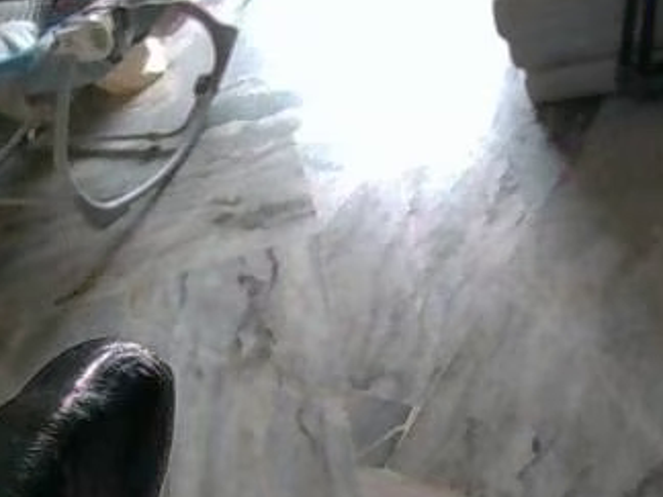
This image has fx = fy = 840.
The spot at pixel <254, 381> appears at a camera distance of one hundred three centimetres.
The depth of the spot at pixel <571, 219> is one hundred eleven centimetres.
Measured in 3D, the distance from the spot at pixel <312, 234> to the spot at pixel <357, 326> is twenty-two centimetres.
The distance from the camera to the spot at pixel <19, 471> is seven centimetres.
